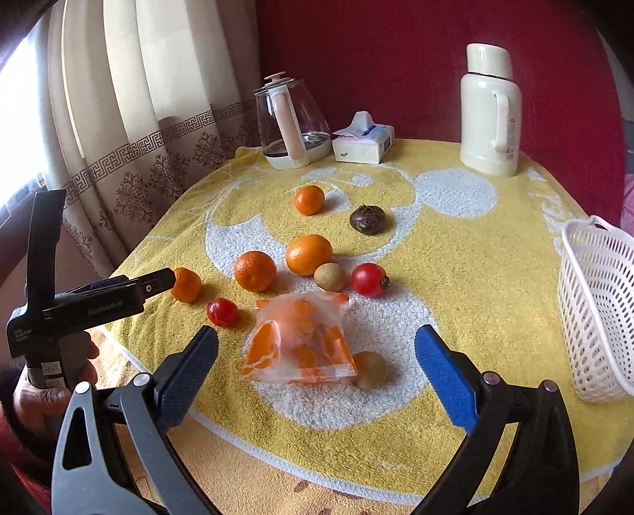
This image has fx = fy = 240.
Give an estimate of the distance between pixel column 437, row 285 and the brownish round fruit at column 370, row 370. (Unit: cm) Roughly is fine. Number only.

11

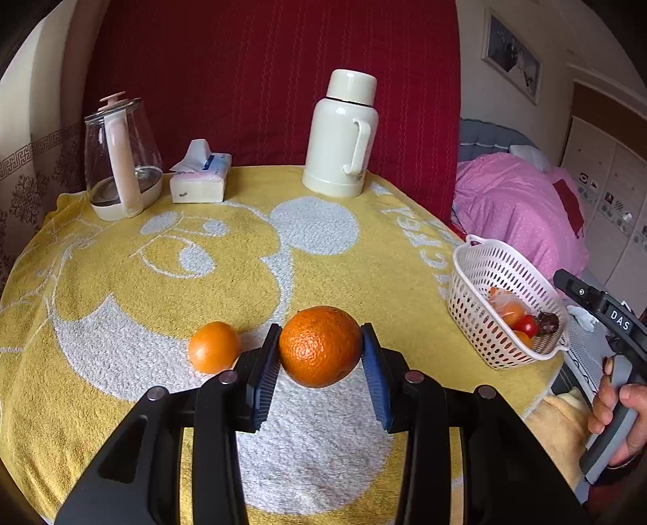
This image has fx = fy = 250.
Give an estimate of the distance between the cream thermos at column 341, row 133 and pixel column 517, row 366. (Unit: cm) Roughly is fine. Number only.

42

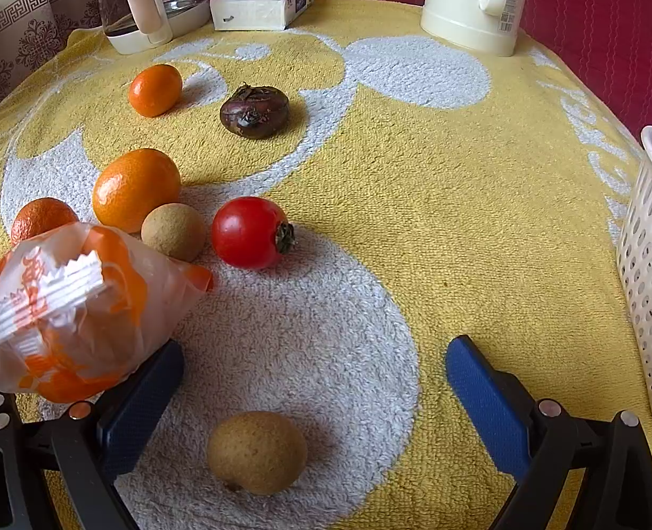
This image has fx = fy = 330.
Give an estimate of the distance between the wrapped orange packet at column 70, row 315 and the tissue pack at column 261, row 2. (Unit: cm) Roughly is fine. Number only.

36

